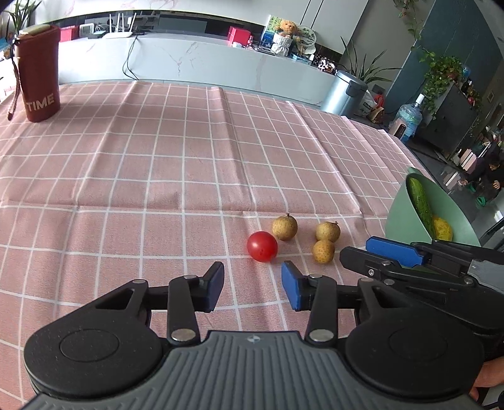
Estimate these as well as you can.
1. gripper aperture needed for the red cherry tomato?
~28 millimeters
